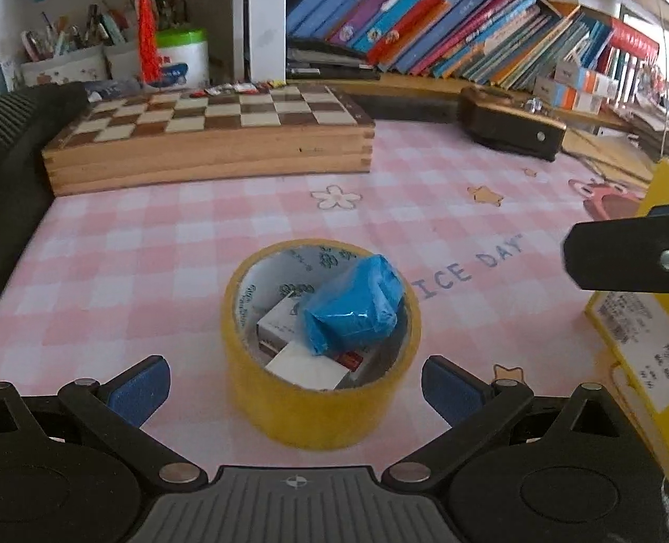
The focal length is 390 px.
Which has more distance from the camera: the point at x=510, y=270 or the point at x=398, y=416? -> The point at x=510, y=270 is further away.
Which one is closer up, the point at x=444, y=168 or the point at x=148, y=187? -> It's the point at x=148, y=187.
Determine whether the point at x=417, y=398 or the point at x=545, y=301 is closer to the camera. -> I'd say the point at x=417, y=398.
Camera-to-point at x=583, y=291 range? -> About 25cm.
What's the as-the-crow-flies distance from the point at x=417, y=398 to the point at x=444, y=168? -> Straight line: 26cm.
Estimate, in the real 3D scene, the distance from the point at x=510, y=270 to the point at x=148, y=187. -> Estimated: 29cm.
